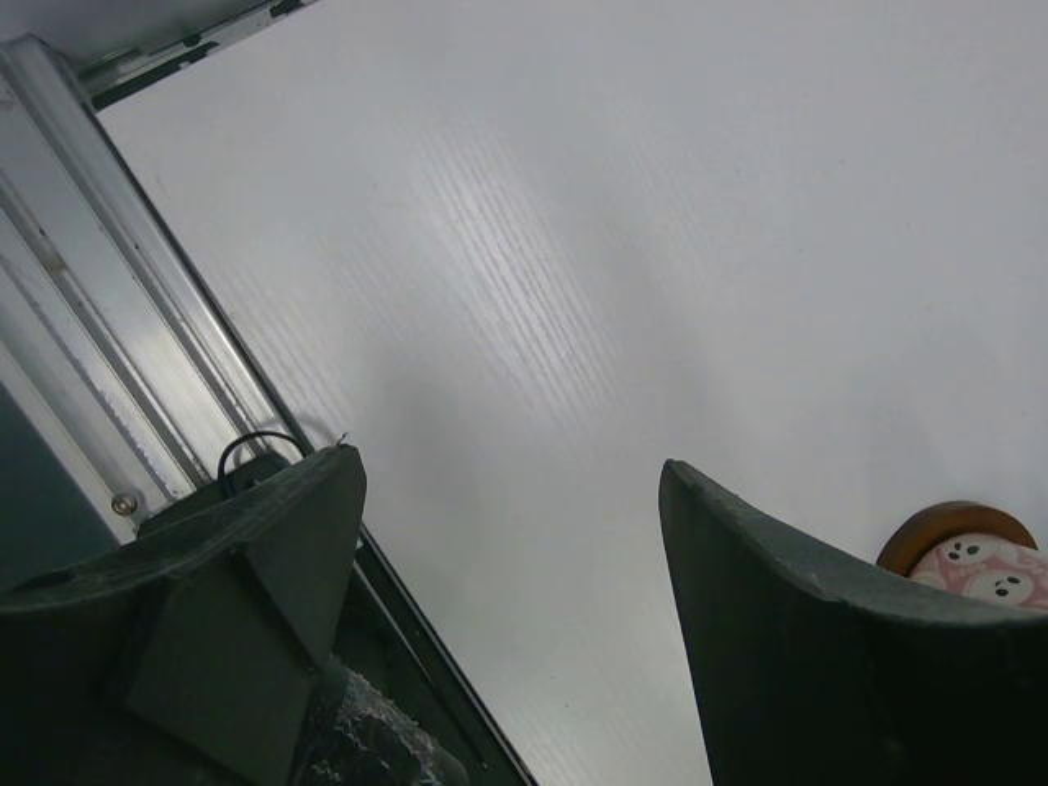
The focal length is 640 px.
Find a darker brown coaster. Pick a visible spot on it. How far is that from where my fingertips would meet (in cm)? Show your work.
Where the fingertips would meet: at (511, 469), depth ≈ 15.0 cm
Darker brown coaster: at (947, 519), depth ≈ 35.3 cm
Forward = object depth - fingertip depth = 35.3 - 15.0 = 20.3 cm
Right of the fingertips ≈ 23.6 cm
Down from the fingertips ≈ 5.1 cm
Distance = √(forward² + right² + down²) = √(20.3² + 23.6² + 5.1²) = 31.5 cm
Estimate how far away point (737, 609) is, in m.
0.09
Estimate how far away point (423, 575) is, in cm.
31.3
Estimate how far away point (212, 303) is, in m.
0.28
